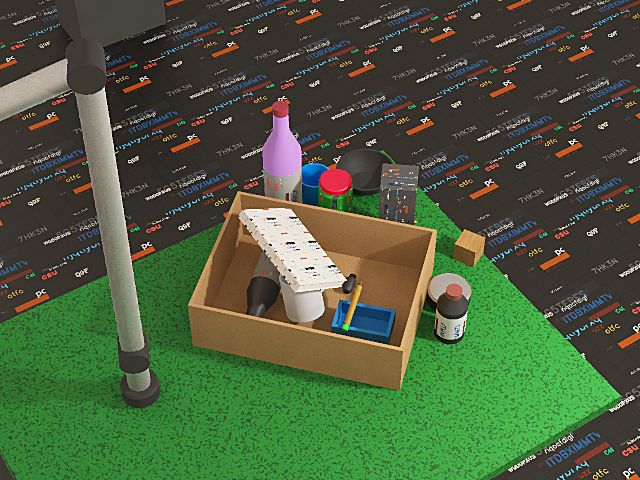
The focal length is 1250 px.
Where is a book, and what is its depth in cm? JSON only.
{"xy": [292, 249], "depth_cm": 231.5}
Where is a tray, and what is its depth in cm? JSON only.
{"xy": [365, 322], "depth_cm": 239.0}
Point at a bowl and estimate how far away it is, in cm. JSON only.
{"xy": [364, 169], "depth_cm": 266.6}
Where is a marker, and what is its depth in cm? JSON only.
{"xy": [352, 306], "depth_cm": 235.2}
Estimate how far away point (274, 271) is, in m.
2.406
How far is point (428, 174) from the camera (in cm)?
396.5
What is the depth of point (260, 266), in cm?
241.6
